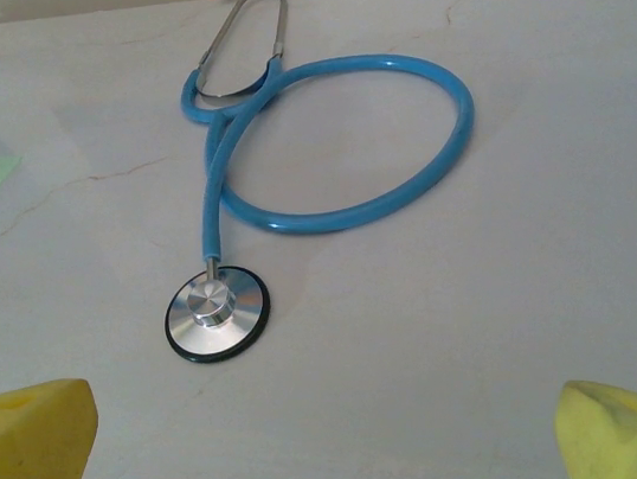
I want to know how far the blue stethoscope at 310,223 is from the spot at pixel 275,75.
About 13.1 centimetres, straight-line.
So how far away from us is the spot at pixel 24,19 in this picture?
About 48.5 centimetres from the camera.
What's nearer the camera in this picture, the spot at pixel 442,326 or the spot at pixel 354,172?
The spot at pixel 442,326 sits closer.
distance from camera to the blue stethoscope at 310,223?
Approximately 21.5 centimetres.
Kindly provide the distance between the spot at pixel 231,298 and the spot at pixel 24,19.
Around 47.3 centimetres, point to point.
How far is the spot at pixel 275,75 from where the picture was taken?
29.8 centimetres, roughly.
